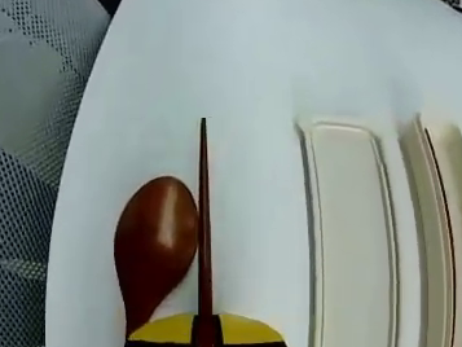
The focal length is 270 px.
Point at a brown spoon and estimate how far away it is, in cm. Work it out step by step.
Position in the image: (155, 236)
Endpoints: (155, 179), (155, 308)
Apparent span = 308 - 179 = 129 px
True span: about 6.4 cm
Depth = focal length * true span / apparent span = 270 * 6.4 / 129 = 13.4 cm
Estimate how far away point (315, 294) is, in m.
0.125
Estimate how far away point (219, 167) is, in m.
0.150
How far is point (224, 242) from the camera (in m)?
0.136
